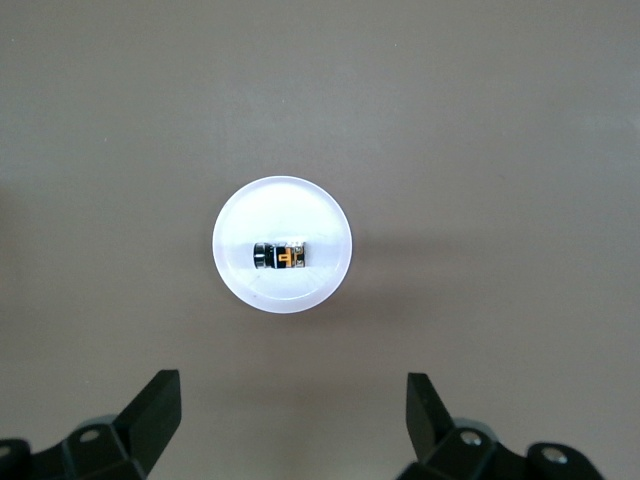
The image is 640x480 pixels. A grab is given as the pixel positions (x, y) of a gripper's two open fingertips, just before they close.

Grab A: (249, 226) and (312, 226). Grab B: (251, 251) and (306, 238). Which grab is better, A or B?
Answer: B

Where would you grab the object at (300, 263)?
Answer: [[280, 236], [280, 271]]

